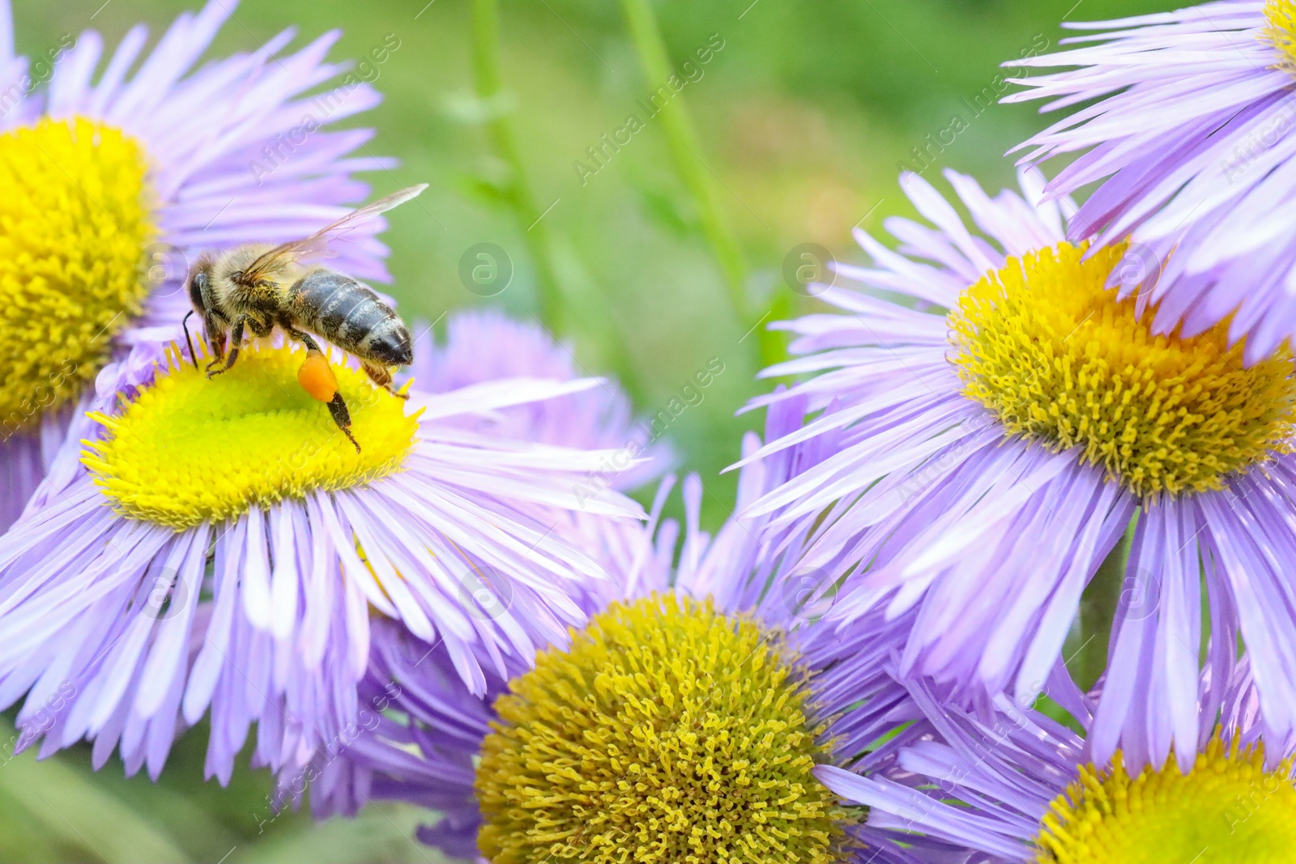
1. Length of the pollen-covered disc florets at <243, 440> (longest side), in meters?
0.017
